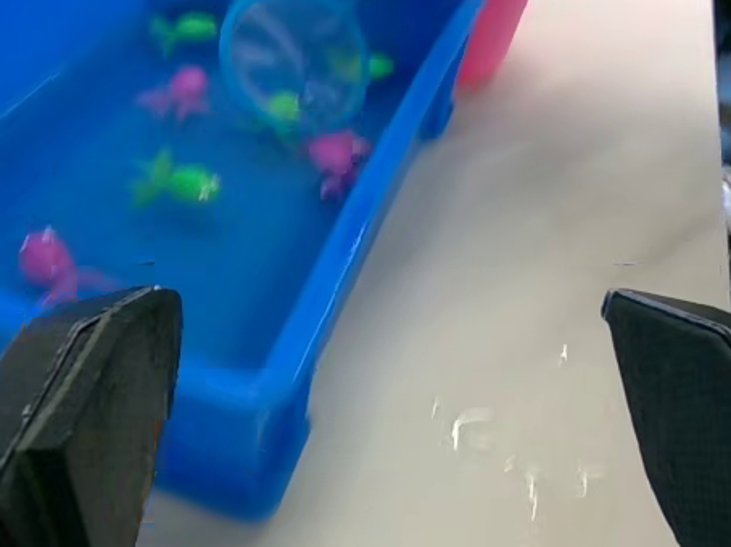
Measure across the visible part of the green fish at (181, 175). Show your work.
True span ≈ 2.7 cm
Edges: (146, 177), (214, 175)
Span in the image = √((214 - 146)² + (177 - 175)²) = 68 px
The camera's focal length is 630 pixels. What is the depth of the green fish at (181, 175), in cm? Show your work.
Depth = focal length × true span / span in the image = 630 × 2.7 / 68 = 25.0 cm
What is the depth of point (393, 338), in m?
0.24
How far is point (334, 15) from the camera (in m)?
0.28
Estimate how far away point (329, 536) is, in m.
0.19
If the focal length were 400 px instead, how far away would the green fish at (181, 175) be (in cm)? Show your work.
Depth = focal length × true span / span in the image = 400 × 2.7 / 68 = 15.9 cm
